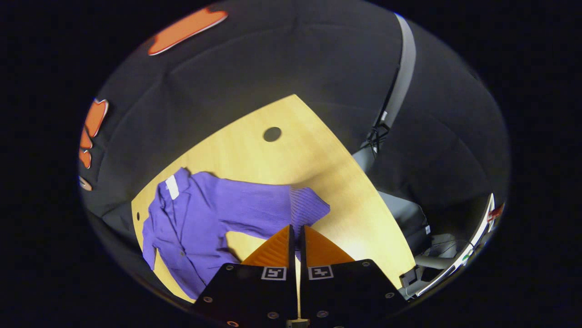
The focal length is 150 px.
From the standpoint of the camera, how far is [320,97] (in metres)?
0.467

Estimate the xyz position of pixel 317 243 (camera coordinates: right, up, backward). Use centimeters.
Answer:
(2.1, -7.1, -10.4)

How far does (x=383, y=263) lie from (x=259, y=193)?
35.1 centimetres

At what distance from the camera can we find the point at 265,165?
0.366 m

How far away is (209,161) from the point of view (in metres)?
0.410

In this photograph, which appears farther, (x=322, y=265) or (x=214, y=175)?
(x=214, y=175)

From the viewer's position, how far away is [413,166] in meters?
0.597

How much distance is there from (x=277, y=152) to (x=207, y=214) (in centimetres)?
26.5

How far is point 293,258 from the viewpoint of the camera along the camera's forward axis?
8.3cm

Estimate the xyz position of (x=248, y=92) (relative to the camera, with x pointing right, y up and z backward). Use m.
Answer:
(-0.124, 0.249, -0.358)

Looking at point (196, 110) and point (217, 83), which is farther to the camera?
point (196, 110)

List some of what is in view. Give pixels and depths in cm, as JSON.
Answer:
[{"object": "sleeve", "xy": [273, 207], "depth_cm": 30.9}]

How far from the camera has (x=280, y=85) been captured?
1.258 ft

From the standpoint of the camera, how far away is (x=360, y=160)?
42.77 inches

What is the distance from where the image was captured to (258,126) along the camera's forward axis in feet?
1.436

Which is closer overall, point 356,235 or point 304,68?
point 356,235

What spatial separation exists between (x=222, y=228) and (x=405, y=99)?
792 mm

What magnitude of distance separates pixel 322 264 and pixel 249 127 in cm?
45.7
